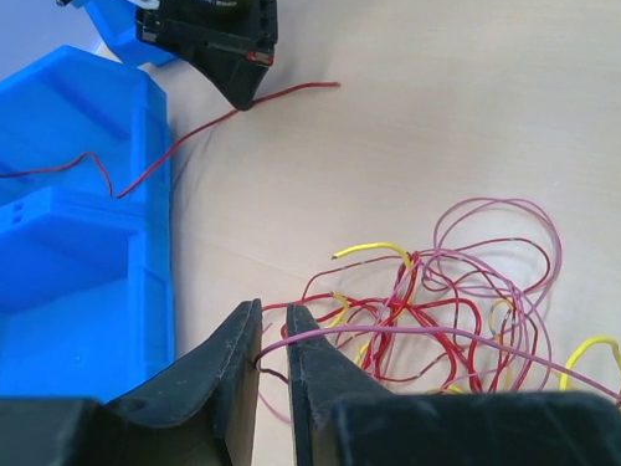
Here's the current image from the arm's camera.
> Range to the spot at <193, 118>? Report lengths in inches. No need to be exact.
18 in
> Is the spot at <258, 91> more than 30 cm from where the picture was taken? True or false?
true
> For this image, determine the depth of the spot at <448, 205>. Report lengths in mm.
336 mm
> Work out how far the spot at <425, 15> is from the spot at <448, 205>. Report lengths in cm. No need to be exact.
18 cm
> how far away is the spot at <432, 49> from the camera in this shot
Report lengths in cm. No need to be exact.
39 cm
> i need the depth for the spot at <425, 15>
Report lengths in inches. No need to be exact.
16 in
